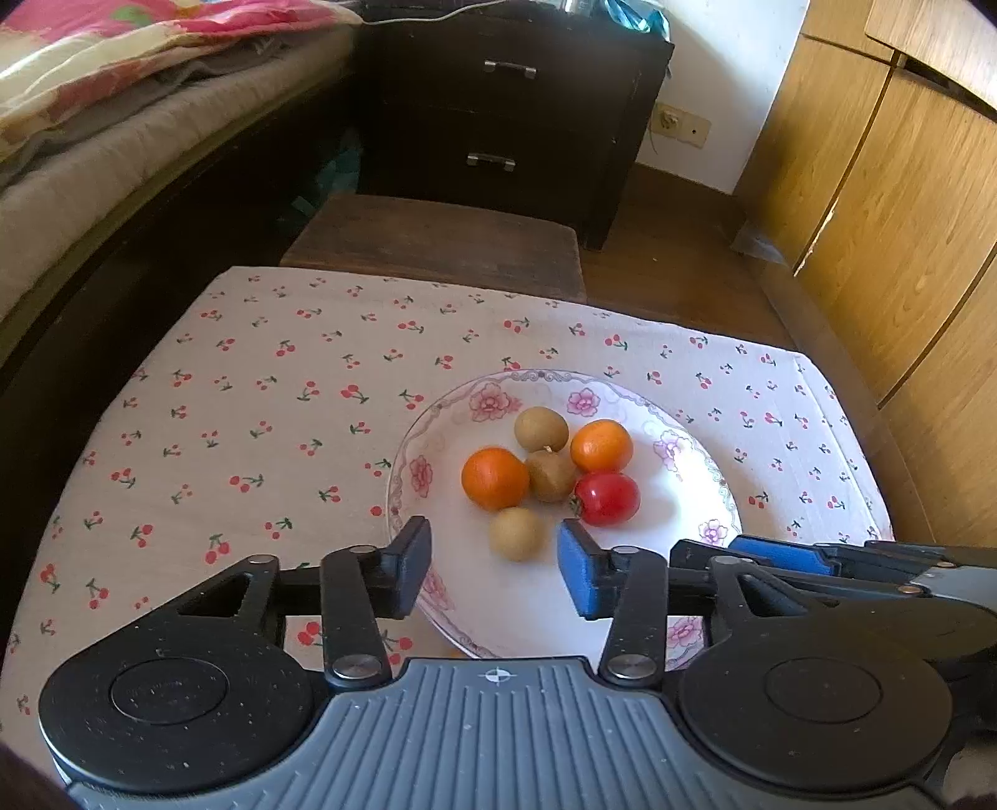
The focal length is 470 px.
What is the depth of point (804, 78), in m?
0.740
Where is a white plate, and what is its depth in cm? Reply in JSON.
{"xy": [496, 609], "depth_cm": 20.4}
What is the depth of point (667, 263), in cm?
100.7
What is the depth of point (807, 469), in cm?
30.6
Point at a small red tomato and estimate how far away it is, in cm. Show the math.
Position in the image: (607, 499)
Edge pixels: (606, 471), (606, 525)
Span in pixels = 525 - 471 = 54 px
Real span ~ 2.8 cm
Distance = focal length * real span / span in pixels = 470 * 2.8 / 54 = 24.4 cm
